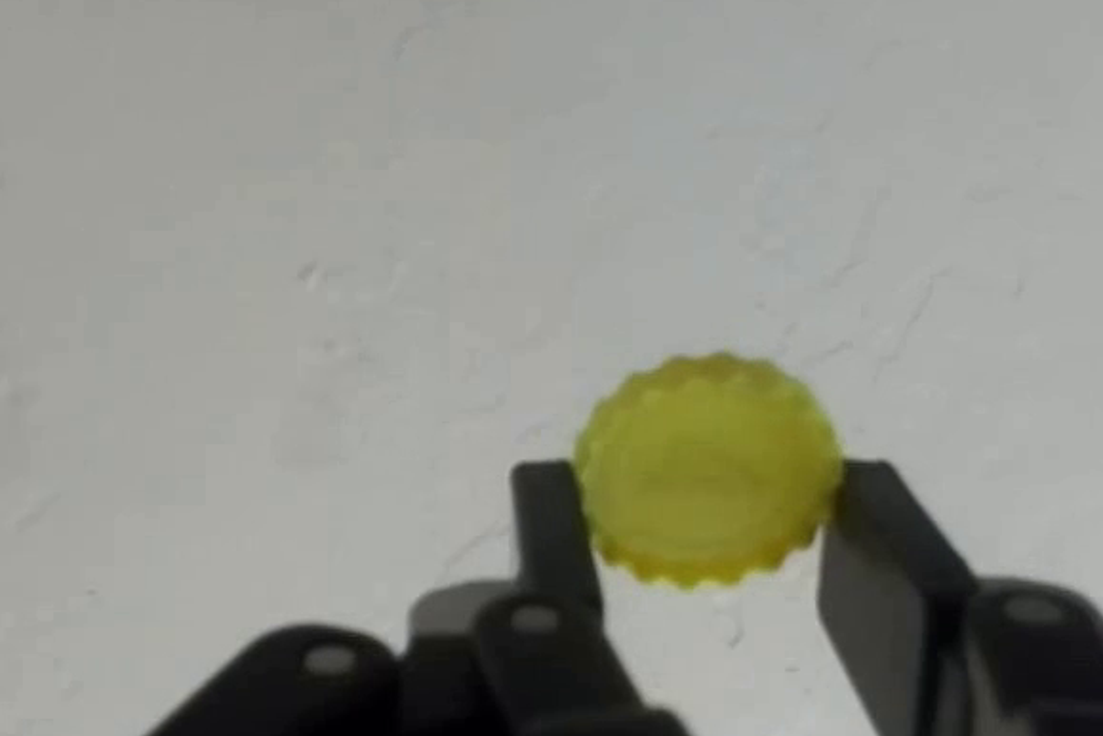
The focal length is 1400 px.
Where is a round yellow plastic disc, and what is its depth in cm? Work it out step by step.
Pixel: (707, 447)
Endpoints: (673, 359), (742, 575)
Apparent size = √((742 − 673)² + (575 − 359)²) = 227 px
True size ≈ 2.8 cm
Depth = focal length × true size / apparent size = 1400 × 2.8 / 227 = 17.3 cm
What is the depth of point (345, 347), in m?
0.247
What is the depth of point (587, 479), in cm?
17.0
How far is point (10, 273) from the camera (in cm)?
21.2
